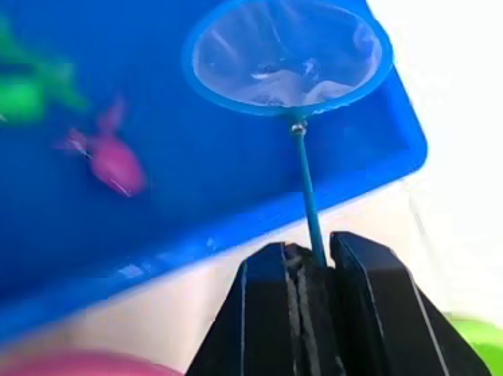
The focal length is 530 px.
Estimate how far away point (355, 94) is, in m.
0.185
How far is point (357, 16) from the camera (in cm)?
19.6
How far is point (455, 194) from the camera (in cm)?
33.4
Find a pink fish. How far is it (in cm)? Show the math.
Pixel: (116, 167)
Edge pixels: (98, 132), (138, 190)
Size in the image = √((138 - 98)² + (190 - 132)²) = 70 px
True size ≈ 3.0 cm
Distance = focal length · true size / size in the image = 530 · 3.0 / 70 = 22.7 cm
